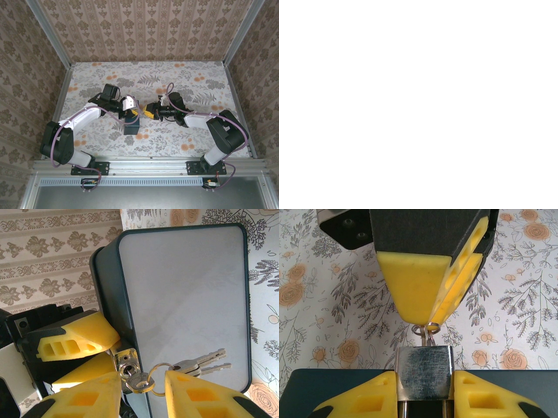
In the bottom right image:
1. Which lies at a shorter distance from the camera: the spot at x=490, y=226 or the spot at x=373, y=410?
The spot at x=373, y=410.
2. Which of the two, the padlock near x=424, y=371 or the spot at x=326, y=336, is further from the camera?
The spot at x=326, y=336.
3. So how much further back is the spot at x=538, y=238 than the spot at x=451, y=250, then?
About 22.3 centimetres.
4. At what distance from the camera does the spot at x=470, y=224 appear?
About 7.7 centimetres.
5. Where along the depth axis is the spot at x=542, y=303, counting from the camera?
About 25.0 centimetres.
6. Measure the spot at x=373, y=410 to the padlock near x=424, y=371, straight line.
About 2.9 centimetres.
